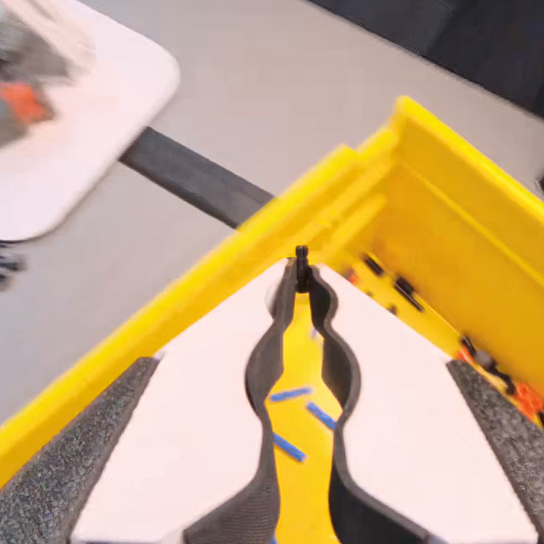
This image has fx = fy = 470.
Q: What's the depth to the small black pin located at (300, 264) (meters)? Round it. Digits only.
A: 0.14
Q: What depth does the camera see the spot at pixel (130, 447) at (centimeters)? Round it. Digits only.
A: 8
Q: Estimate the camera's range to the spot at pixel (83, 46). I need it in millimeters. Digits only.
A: 314
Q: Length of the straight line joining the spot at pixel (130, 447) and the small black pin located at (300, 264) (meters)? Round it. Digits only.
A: 0.08
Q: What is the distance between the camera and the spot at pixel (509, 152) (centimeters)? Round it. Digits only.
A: 31
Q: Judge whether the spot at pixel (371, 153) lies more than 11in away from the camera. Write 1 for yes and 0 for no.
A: 0
